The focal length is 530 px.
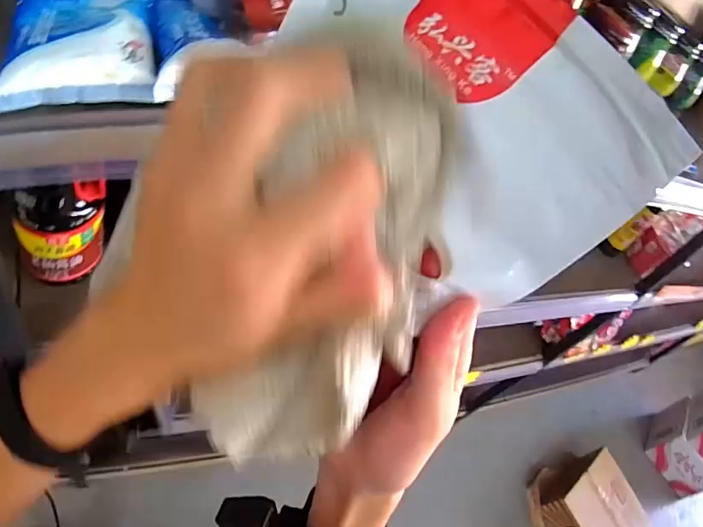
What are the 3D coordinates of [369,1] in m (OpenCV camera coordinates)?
(0.011, -0.097, 0.179)

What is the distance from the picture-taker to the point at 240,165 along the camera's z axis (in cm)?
13.5

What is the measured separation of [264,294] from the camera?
14.9cm

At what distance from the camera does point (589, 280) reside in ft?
3.68

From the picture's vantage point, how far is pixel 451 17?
0.16 m

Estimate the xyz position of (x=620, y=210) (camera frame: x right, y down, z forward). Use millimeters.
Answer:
(88, -19, 154)

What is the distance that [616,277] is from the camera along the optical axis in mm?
1131

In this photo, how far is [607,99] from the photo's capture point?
146 millimetres

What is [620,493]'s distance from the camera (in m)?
1.64

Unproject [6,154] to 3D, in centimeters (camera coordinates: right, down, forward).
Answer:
(-23.0, -8.3, 29.8)

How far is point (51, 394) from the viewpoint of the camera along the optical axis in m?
0.19

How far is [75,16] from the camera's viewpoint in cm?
33.8
